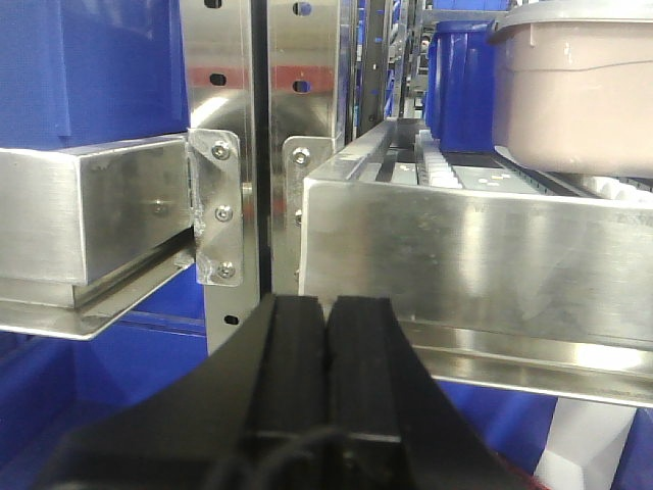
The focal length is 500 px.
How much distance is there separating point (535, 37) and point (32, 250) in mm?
431

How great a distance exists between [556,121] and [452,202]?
29.1 cm

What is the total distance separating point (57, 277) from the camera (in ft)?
0.898

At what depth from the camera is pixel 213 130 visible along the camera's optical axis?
0.358 meters

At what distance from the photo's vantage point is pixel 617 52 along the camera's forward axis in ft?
1.430

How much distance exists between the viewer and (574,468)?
0.929 m

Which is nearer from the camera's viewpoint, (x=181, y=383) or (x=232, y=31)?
(x=181, y=383)

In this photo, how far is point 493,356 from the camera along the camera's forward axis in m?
0.261

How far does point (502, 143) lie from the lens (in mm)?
543

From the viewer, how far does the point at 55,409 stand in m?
0.940

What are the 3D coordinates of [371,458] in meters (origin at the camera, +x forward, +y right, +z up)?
(0.067, 0.008, -0.031)

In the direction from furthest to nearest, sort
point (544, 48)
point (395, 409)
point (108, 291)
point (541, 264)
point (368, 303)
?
point (544, 48), point (108, 291), point (541, 264), point (368, 303), point (395, 409)

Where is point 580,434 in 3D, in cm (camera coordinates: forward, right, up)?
(91.8, 47.9, -38.4)

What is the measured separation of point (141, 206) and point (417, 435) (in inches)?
11.38

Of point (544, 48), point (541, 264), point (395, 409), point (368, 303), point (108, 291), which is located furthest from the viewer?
point (544, 48)

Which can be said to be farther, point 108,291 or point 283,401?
point 108,291

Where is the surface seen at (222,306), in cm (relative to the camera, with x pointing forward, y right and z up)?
(40.7, -7.5, -6.8)

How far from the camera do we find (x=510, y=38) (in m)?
0.488

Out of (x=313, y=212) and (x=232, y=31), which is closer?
(x=313, y=212)

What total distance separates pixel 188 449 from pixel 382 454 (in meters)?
0.026

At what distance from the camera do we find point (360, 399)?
7.6 centimetres

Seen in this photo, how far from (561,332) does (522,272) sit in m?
0.039
